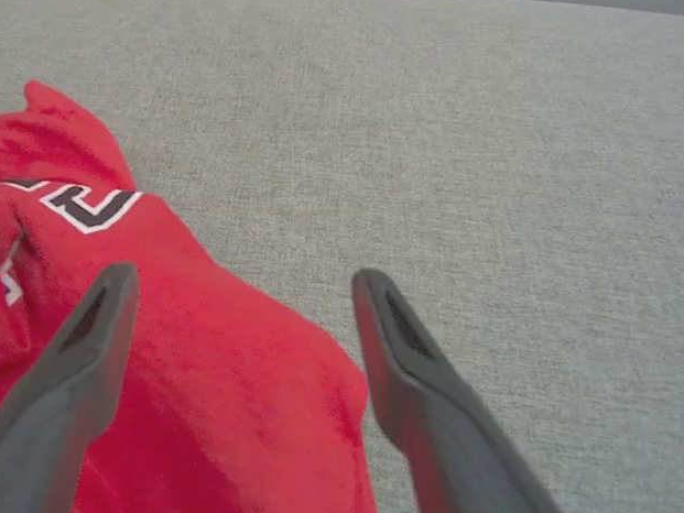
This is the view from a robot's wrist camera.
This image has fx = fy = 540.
Compared with the spot at column 448, row 288, is the spot at column 447, row 154 farther from the camera? (yes/no)
Yes
I want to know how far the spot at column 392, row 244 is from the camera. Reply in plain English.
The spot at column 392, row 244 lies at roughly 21.1 cm from the camera.
How much farther from the viewer is the spot at column 570, row 31 than the spot at column 445, row 196? Reply in plain English.
The camera's distance to the spot at column 570, row 31 is greater than its distance to the spot at column 445, row 196 by 10.2 cm.
Please report the distance between the lens and the spot at column 683, row 186. Reply in plain English.
The z-distance from the camera to the spot at column 683, row 186 is 25.5 cm.
